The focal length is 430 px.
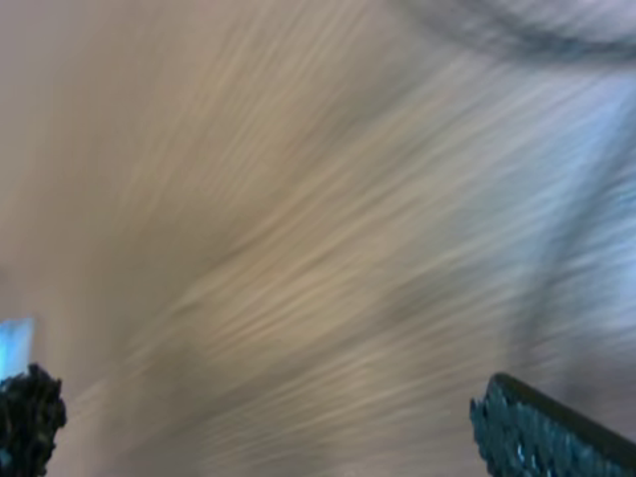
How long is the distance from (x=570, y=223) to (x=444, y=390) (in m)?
0.08

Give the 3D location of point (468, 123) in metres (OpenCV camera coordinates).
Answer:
(0.058, -0.045, 0.174)

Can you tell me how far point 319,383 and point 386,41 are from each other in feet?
0.55

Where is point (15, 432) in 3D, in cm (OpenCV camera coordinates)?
(-5.5, 3.5, 7.3)

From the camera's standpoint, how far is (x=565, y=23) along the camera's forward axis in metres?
0.15

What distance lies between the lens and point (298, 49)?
24.1 cm

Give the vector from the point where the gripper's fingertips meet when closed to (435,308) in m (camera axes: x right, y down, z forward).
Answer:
(0.056, -0.006, 0.086)

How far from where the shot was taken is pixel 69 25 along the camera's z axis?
0.46 meters

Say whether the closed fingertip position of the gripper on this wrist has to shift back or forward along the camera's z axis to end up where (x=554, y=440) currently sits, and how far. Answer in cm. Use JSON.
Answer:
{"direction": "back", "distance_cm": 1.8}

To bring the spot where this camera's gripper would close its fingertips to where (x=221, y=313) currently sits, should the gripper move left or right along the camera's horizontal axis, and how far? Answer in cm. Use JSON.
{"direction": "left", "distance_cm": 5.5}

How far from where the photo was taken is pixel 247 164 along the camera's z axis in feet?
0.89

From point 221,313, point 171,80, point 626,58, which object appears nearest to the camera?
point 626,58

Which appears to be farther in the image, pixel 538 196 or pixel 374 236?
pixel 374 236

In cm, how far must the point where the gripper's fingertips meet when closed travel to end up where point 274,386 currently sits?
15.8

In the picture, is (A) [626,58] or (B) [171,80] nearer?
(A) [626,58]

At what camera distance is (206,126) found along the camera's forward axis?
1.005 ft

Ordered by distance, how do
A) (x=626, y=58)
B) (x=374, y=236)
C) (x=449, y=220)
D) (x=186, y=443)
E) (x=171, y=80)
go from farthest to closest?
(x=171, y=80)
(x=186, y=443)
(x=374, y=236)
(x=449, y=220)
(x=626, y=58)

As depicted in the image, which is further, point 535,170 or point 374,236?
point 374,236

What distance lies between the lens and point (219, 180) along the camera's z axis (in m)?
0.29

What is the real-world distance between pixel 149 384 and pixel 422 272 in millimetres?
272

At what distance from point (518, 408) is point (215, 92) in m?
0.28

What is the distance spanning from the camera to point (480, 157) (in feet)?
0.56

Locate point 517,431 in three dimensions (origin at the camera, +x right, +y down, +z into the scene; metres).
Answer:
(0.038, 0.037, 0.087)

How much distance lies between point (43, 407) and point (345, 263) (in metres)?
0.15

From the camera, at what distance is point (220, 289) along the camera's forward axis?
28.4cm

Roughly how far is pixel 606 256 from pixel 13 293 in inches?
35.26

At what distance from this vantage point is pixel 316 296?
0.22m
